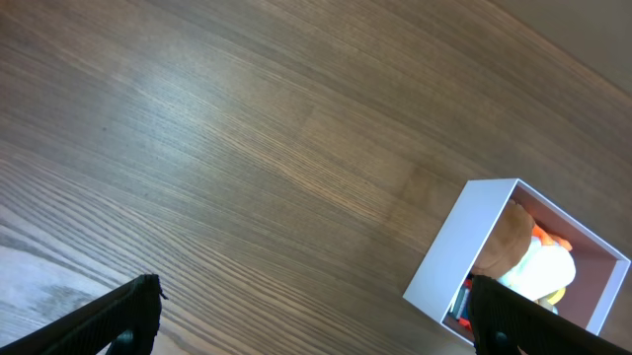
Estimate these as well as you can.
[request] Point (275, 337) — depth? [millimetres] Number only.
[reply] 402
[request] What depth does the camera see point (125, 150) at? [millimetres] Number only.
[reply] 381
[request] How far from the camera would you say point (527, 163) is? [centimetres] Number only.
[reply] 47.9
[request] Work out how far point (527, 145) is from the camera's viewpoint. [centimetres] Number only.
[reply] 48.0
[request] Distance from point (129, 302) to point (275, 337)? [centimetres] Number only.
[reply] 36.4
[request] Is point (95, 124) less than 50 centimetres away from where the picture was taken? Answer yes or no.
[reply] yes
